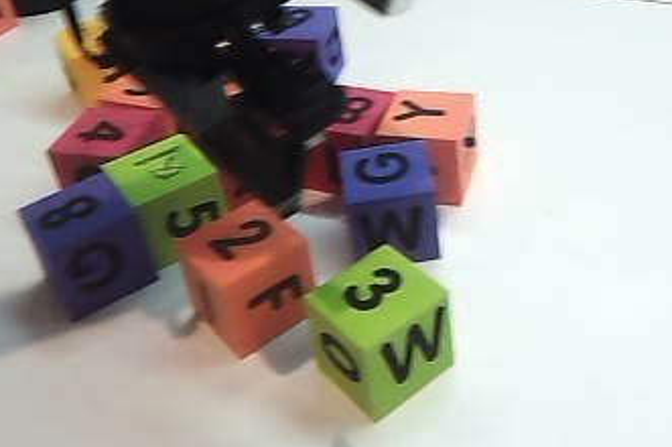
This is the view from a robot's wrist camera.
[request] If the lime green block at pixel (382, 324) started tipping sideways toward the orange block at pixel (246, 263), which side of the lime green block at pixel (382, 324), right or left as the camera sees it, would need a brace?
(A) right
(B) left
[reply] B
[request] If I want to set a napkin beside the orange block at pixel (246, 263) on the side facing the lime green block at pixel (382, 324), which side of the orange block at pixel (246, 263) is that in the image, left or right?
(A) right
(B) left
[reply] A
